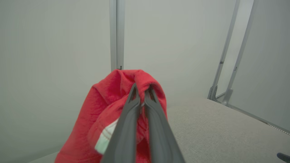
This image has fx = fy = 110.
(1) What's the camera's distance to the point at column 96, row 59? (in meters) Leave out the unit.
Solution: 0.483
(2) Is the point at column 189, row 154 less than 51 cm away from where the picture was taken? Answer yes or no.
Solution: yes
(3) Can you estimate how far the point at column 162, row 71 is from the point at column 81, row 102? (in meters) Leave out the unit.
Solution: 0.483
